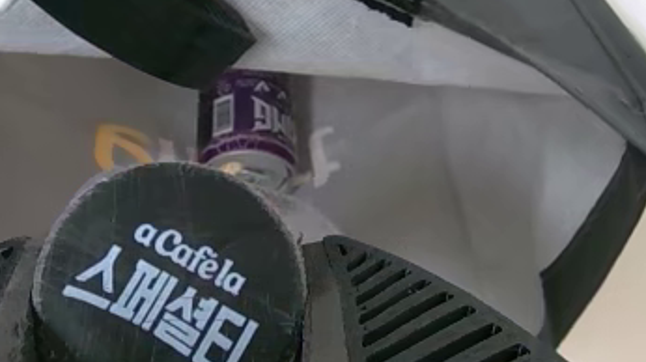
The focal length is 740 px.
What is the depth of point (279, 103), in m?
0.415
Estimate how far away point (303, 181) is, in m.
0.424
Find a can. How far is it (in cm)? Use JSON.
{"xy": [243, 122], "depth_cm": 40.2}
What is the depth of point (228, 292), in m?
0.099
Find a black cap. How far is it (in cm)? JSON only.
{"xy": [168, 282], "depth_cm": 9.9}
